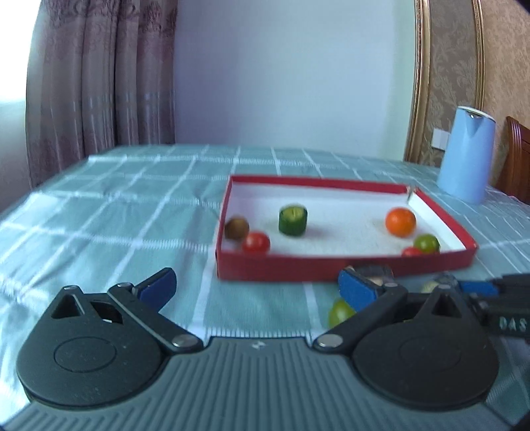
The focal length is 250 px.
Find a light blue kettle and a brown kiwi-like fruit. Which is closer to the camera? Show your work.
Light blue kettle: at (466, 163), depth ≈ 43.7 cm
Brown kiwi-like fruit: at (236, 228), depth ≈ 25.8 cm
Compare the depths: 25.8 < 43.7
Answer: brown kiwi-like fruit
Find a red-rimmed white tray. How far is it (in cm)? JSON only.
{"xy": [346, 232], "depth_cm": 29.8}
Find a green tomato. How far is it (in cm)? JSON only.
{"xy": [427, 243], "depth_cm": 23.2}
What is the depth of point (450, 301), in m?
0.070
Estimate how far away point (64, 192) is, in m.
0.355
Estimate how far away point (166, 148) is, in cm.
64.2
